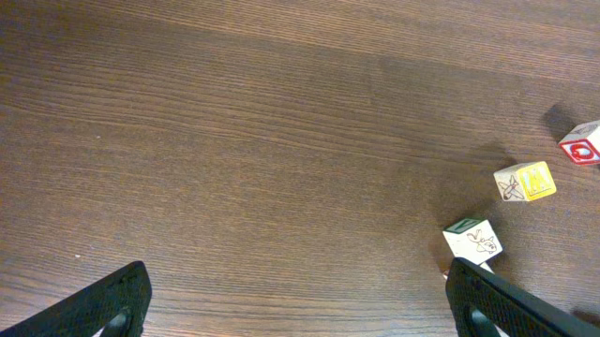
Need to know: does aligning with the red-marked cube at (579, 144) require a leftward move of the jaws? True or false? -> False
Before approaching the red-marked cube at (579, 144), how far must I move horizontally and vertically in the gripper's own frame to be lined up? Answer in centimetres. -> Right: 26.8 cm; down: 3.4 cm
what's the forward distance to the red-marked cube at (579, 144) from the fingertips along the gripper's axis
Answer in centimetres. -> Roughly 20.1 cm
